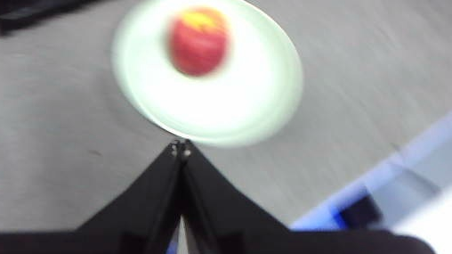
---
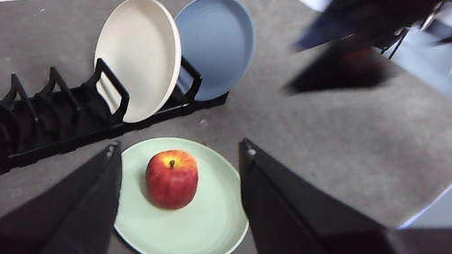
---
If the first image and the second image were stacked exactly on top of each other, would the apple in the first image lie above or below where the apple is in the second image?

Above

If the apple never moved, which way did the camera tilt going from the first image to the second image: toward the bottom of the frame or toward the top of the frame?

Toward the top of the frame

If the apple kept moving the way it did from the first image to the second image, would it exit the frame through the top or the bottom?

The bottom

